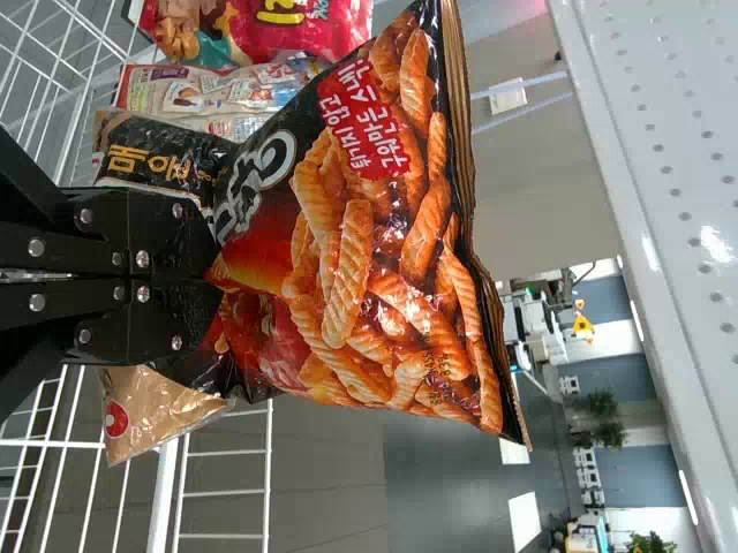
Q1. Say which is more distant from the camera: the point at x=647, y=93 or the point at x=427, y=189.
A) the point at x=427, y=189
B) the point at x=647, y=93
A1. B) the point at x=647, y=93

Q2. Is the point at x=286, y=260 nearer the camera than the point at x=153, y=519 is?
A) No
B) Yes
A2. B) Yes

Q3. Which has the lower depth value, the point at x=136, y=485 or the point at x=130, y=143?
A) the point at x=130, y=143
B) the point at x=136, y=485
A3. A) the point at x=130, y=143

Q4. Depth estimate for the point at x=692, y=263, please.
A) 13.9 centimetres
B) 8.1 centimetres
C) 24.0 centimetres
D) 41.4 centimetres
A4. C) 24.0 centimetres

